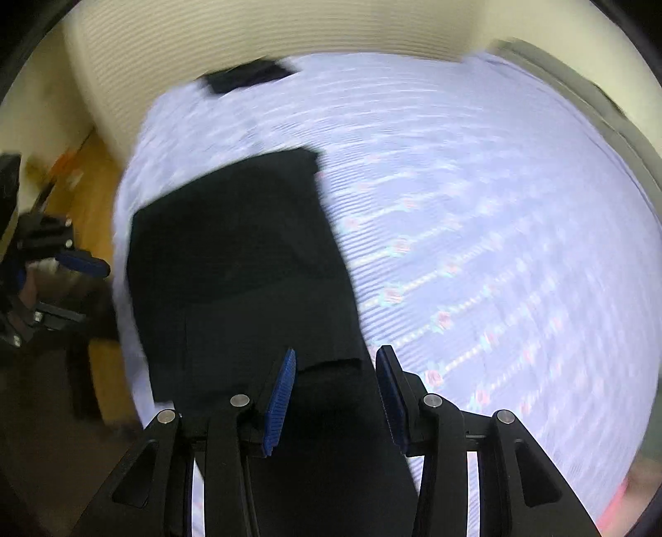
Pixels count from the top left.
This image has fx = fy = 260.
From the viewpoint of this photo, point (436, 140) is 38.5 cm away.
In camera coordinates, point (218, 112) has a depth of 41.5 cm.
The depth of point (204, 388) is 20.4 cm.
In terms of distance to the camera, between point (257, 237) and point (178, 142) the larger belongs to point (178, 142).
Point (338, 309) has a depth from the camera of 24.4 cm.
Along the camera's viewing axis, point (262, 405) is 7.5 cm out.
